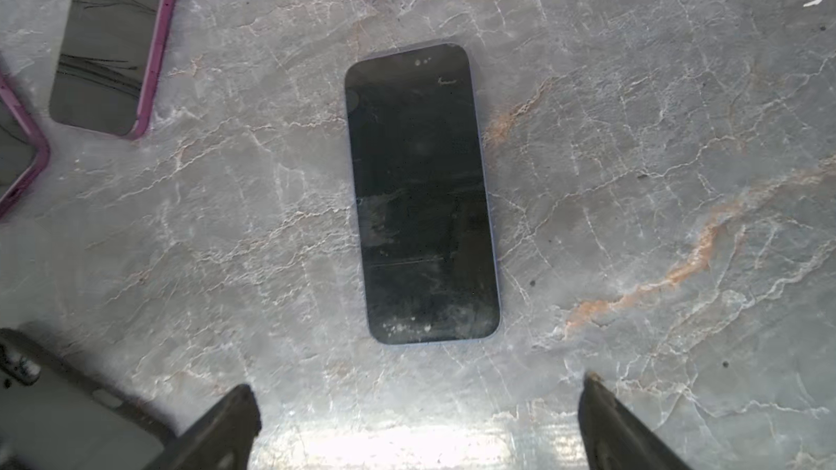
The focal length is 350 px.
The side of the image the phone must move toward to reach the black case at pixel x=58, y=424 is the left.
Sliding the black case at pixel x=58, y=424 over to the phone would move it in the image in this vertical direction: up.
